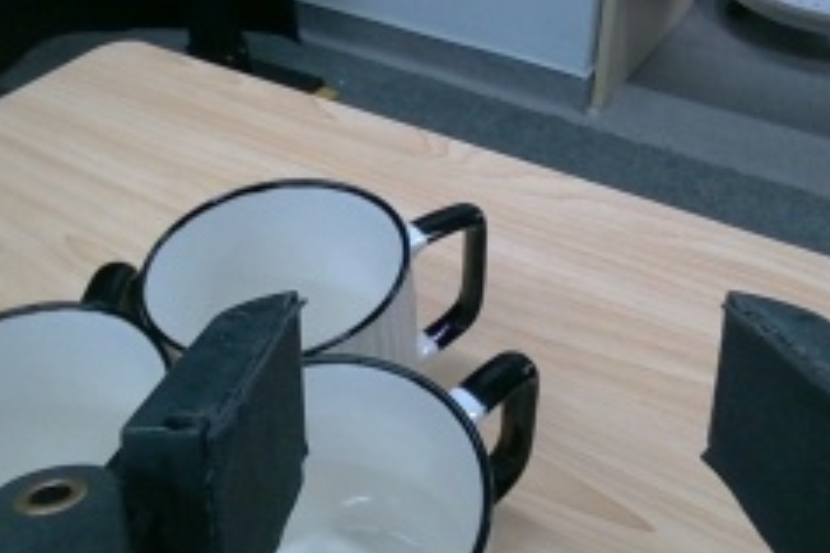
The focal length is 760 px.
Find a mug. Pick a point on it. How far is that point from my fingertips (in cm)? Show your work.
Where the fingertips would meet: at (505, 341), depth ≈ 11.2 cm
Mug: at (306, 236), depth ≈ 27.6 cm
Forward = object depth − fingertip depth = 27.6 − 11.2 = 16.4 cm
Right of the fingertips ≈ -5.9 cm
Down from the fingertips ≈ -2.8 cm
Total distance = √(forward² + right² + down²) = √(16.4² + (-5.9)² + (-2.8)²) = 17.7 cm
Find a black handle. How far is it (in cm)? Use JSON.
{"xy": [460, 218], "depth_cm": 28.3}
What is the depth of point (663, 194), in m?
1.38
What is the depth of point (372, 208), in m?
0.27
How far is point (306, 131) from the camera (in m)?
0.48
